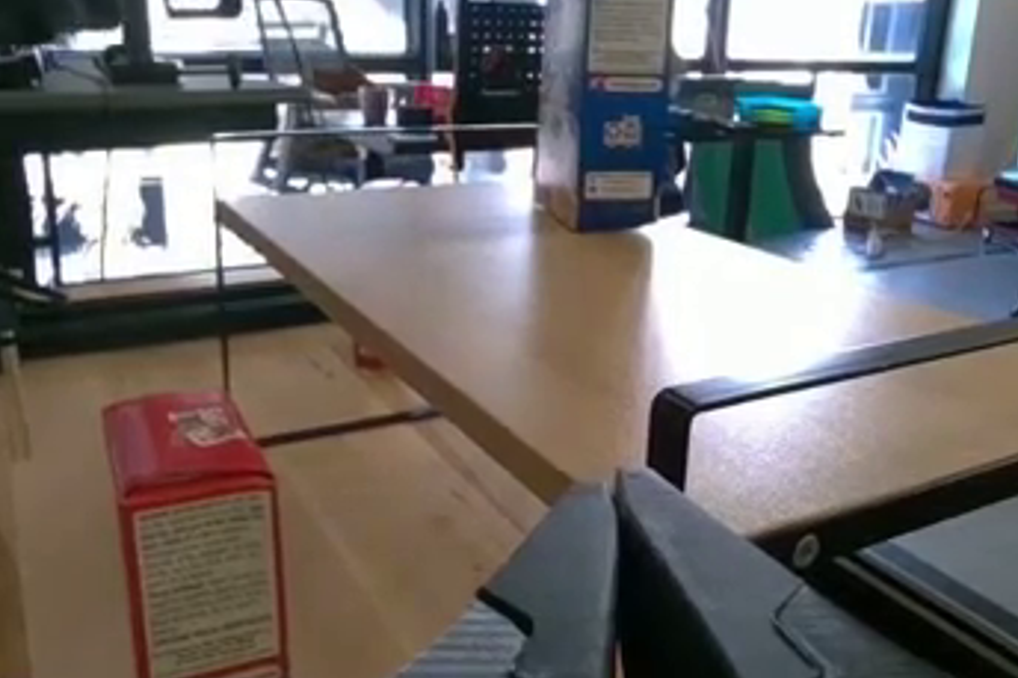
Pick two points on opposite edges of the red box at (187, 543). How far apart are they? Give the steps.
Actual size ≈ 4.1 cm
Edges: (123, 552), (276, 531)
Apparent size = √((276 − 123)² + (552 − 531)²) = 154 px
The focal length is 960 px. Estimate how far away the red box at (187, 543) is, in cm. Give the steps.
Depth = focal length × actual size / apparent size = 960 × 4.1 / 154 = 25.6 cm
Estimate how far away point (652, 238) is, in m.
0.458
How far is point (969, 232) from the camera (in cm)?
483.2
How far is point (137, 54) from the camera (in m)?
1.244
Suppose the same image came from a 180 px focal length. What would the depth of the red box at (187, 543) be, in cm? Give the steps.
Depth = focal length × actual size / apparent size = 180 × 4.1 / 154 = 4.8 cm
